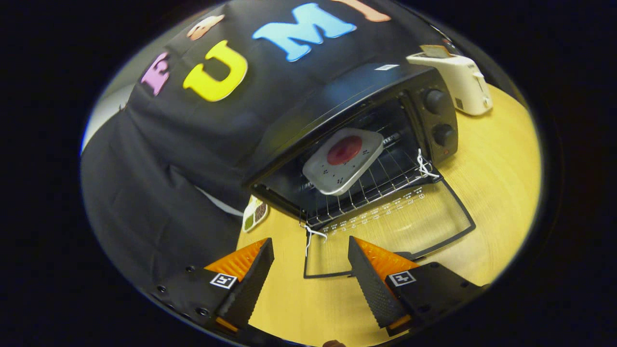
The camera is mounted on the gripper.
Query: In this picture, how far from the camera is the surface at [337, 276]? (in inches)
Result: 8.3
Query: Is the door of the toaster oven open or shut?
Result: It's open.
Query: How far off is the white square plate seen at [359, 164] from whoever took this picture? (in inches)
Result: 9.6
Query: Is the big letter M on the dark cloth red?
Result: No, the letter M is light blue.
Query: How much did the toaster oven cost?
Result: Can't tell from the photo.
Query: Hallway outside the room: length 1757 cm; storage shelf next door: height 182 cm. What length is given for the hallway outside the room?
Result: The hallway's length is given as 1757 cm.
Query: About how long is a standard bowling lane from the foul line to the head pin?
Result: It is about 18.3 metres, or 60 feet, long.
